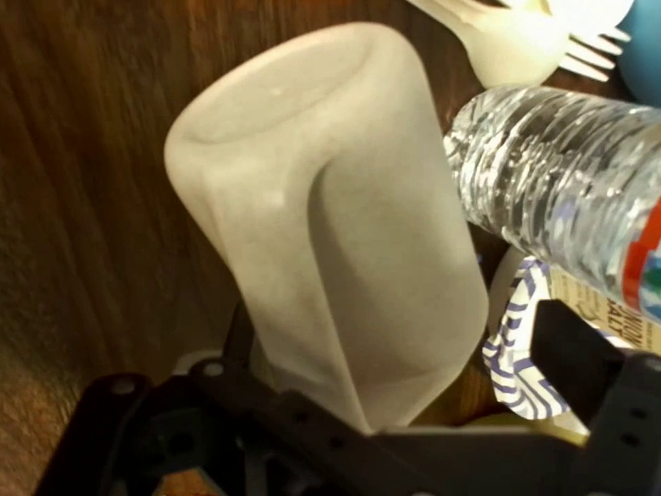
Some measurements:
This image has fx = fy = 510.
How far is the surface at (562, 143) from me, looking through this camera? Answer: 177 millimetres
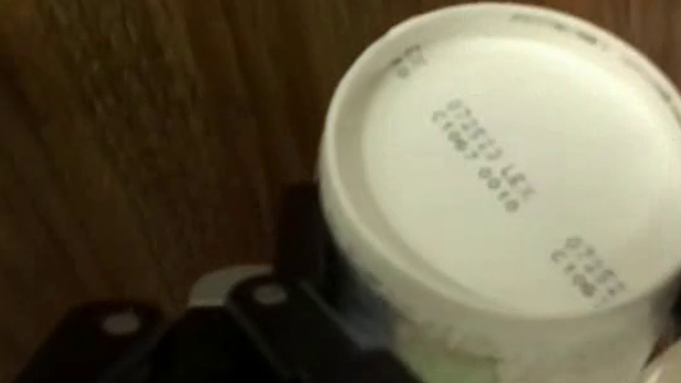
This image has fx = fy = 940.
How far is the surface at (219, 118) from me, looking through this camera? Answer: 246 millimetres
